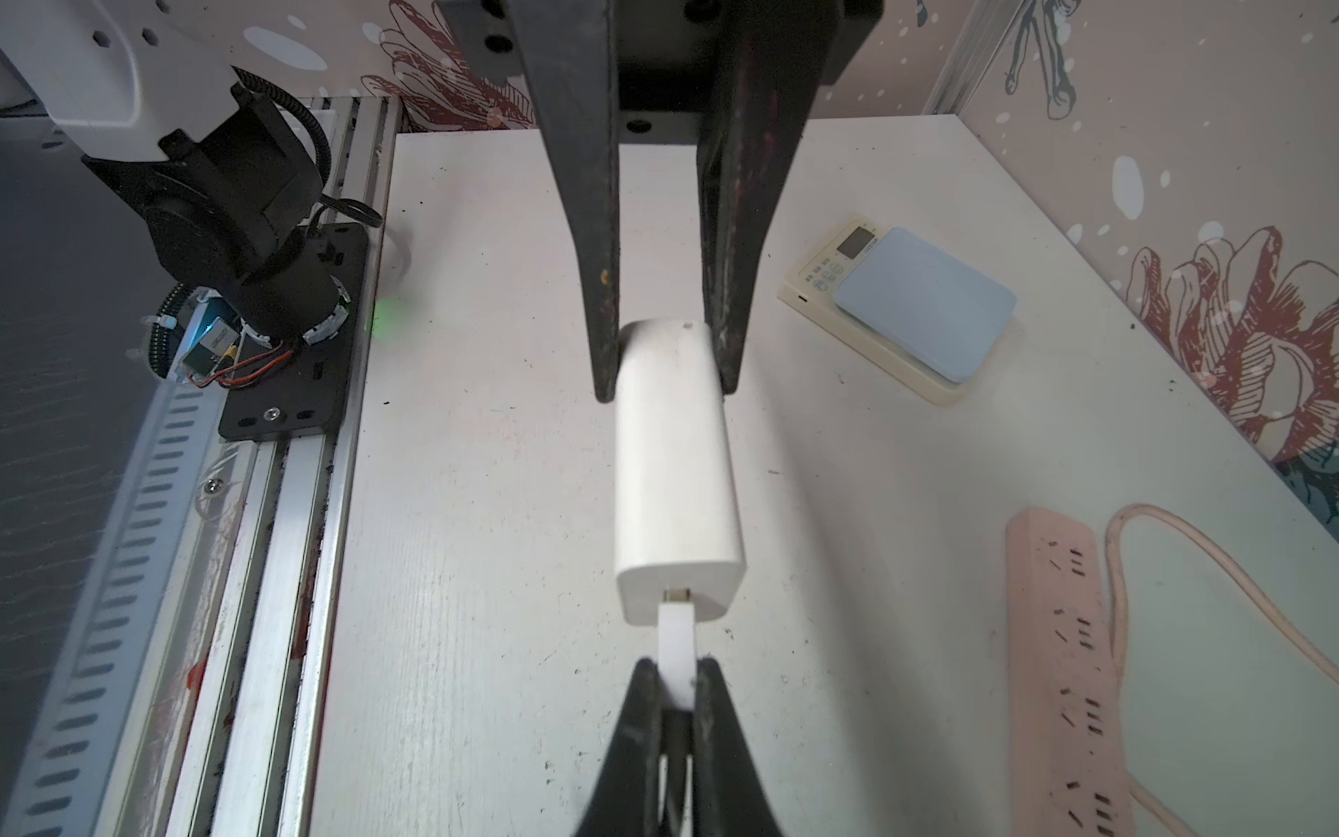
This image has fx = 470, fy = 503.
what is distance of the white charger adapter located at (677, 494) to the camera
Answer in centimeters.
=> 9 centimeters
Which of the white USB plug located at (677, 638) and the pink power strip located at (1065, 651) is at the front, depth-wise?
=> the white USB plug
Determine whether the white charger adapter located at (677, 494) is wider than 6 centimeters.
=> no
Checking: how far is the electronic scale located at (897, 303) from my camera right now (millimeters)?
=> 399 millimeters
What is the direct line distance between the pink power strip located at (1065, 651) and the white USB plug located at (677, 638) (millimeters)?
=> 304 millimeters
